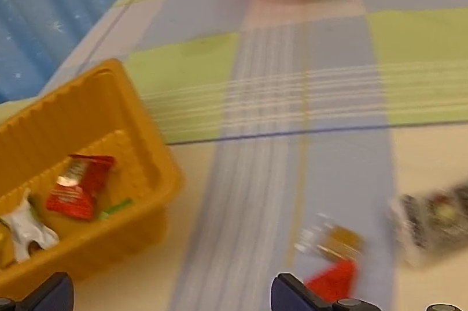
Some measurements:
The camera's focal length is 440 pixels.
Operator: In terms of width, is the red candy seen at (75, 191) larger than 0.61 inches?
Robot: yes
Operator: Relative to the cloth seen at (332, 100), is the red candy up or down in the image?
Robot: down
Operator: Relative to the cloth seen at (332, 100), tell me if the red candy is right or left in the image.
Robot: left
